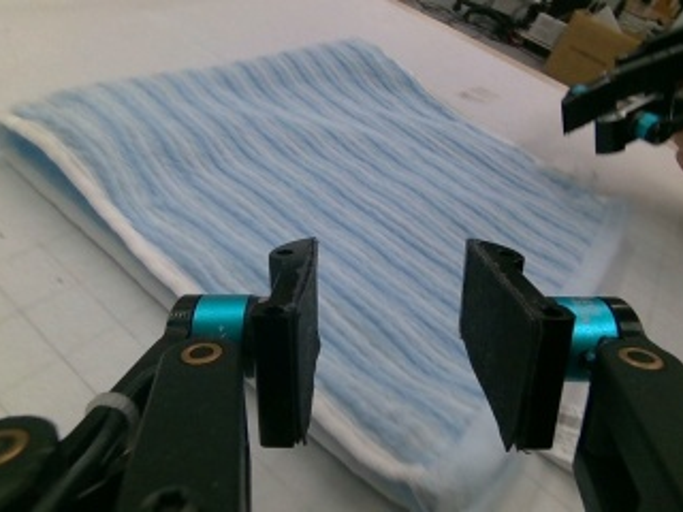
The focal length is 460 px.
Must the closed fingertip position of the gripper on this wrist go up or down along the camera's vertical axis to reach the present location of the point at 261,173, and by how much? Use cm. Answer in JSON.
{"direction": "up", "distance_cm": 5.0}

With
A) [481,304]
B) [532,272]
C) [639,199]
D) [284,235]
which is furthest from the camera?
[639,199]

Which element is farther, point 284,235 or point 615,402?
point 284,235

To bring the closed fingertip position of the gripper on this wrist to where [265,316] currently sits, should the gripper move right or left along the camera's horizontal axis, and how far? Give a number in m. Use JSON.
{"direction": "left", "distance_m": 0.023}

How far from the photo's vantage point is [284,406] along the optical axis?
0.077 meters

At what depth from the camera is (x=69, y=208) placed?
0.191 meters

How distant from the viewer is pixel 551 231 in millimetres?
284

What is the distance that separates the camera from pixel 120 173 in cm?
21.2

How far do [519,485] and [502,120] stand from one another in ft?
1.039

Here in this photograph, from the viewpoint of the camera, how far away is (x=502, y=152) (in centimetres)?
34.6

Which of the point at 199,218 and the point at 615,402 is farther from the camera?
the point at 199,218

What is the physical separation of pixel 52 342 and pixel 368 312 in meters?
0.114

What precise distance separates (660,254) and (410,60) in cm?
27.2

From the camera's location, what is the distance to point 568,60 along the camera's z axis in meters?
2.699

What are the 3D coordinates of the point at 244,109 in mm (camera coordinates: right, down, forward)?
(-60, -90, 286)

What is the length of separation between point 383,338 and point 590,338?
11.5 centimetres

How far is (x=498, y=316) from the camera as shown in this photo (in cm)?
8.5

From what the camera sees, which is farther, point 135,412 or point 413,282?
point 413,282

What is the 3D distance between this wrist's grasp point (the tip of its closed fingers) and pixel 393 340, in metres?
0.080

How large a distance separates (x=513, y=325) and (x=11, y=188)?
0.203 meters

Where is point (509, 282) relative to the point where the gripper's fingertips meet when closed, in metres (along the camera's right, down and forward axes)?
(0.019, -0.003, -0.031)

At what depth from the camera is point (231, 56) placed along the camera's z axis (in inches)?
13.30

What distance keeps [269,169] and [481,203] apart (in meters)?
0.130

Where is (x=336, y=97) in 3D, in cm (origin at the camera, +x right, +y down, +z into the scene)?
(-0.4, -11.5, 33.6)

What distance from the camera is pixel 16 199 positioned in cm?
18.7

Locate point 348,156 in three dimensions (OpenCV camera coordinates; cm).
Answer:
(0.5, -6.0, 27.9)

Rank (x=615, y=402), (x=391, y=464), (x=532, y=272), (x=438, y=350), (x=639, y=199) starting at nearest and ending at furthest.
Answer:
(x=615, y=402), (x=391, y=464), (x=438, y=350), (x=532, y=272), (x=639, y=199)
